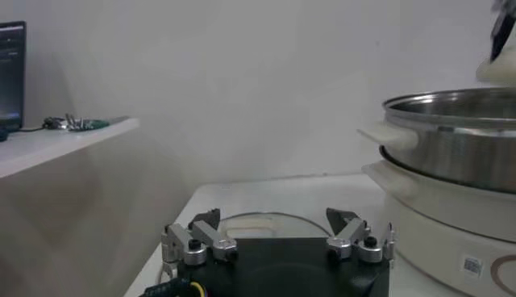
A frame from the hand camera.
Measure longest side of the handle at [393, 136]. Give it in cm.
7.5
Looking at this photo, what's the depth of the handle at [393, 136] (cm)?
32.6
